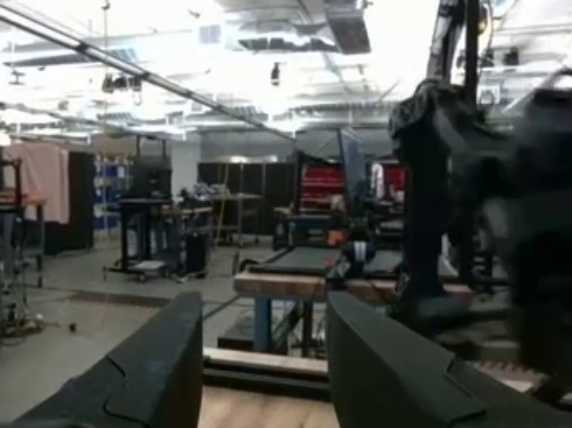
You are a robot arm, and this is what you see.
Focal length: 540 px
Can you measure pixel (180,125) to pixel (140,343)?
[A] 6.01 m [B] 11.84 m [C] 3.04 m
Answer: A
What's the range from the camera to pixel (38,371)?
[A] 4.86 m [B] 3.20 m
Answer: B
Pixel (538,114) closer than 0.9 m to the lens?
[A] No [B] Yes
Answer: B
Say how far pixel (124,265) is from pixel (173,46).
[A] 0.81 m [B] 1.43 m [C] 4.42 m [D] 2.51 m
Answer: D
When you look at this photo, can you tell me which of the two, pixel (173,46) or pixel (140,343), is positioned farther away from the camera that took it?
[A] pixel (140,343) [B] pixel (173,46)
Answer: B
